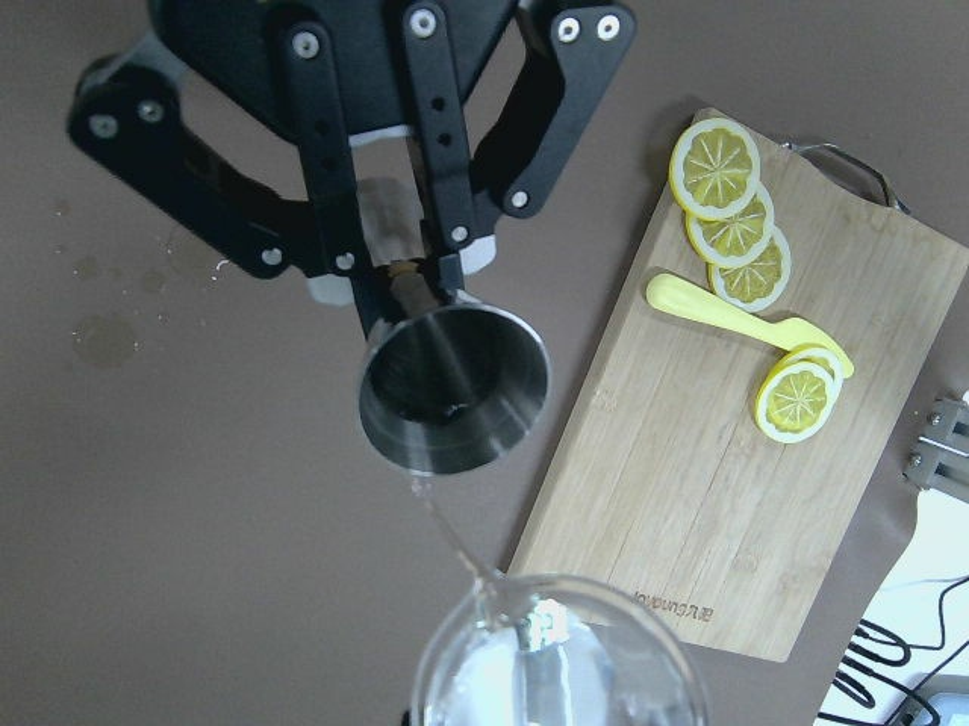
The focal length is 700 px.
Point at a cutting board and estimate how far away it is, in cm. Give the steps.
Location: (671, 502)
Endpoints: (643, 601), (836, 185)
Span in pixels = √((836 − 643)² + (601 − 185)²) = 459 px
True span ≈ 30.0 cm
Depth = focal length × true span / span in pixels = 700 × 30.0 / 459 = 45.8 cm
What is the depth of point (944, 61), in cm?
47.0
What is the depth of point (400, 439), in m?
0.17
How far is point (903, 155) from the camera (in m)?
0.48
